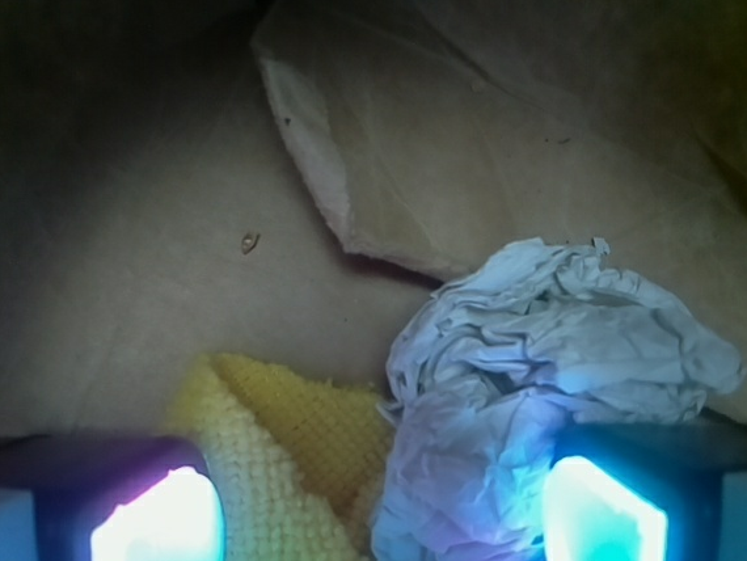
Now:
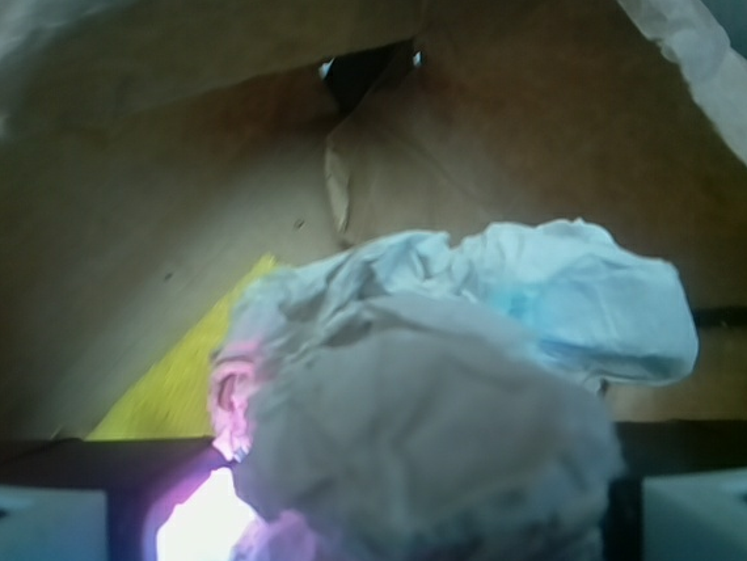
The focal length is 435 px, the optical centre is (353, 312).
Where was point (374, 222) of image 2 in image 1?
[395, 192]
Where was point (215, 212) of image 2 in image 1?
[68, 276]
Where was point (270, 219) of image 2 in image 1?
[189, 250]
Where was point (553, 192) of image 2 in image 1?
[667, 56]
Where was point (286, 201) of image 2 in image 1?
[208, 203]
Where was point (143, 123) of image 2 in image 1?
out of view
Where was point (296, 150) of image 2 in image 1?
[196, 96]
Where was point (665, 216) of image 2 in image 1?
out of view
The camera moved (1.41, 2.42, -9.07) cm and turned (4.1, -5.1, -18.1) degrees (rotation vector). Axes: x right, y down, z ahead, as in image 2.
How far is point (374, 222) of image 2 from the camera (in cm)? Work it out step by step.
Same point in image 1: (395, 192)
Lens distortion: small
Corrected for the turn = (395, 192) rotated by (-4.1, 5.1, 18.1) degrees = (464, 248)
Shift in x = 464 − 374 = 90 px
Pixels from centre = 464 − 353 = 111 px
Depth = (focal length × move right − pixels from centre × move ahead) ÷ shift = (435 × 1.41 − 111 × (-9.07)) ÷ 90 = (613.35 − (-1006.77)) ÷ 90 = 1620.12 ÷ 90 = 18.0 cm
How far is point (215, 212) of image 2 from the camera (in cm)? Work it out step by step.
Same point in image 1: (68, 276)
Lens distortion: too large to triangulate
Depth ≈ 17.1 cm
